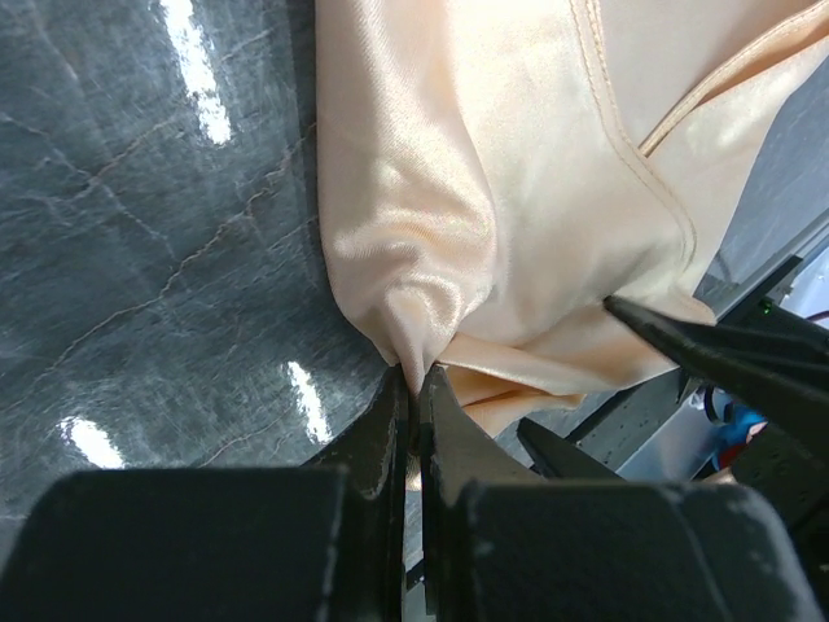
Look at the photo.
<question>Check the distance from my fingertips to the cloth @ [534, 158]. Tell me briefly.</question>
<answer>Straight-line range from the fingertips to the cloth @ [534, 158]: 77 millimetres.</answer>
